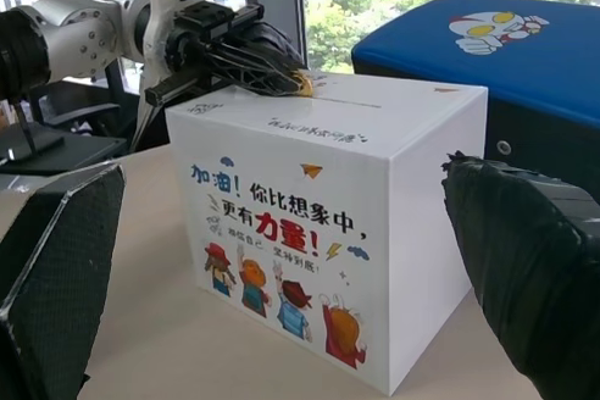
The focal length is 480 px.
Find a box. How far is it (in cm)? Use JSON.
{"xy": [321, 232], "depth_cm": 25.5}
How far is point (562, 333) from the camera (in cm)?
6.7
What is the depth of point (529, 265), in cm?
7.3
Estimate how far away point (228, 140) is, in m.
0.288
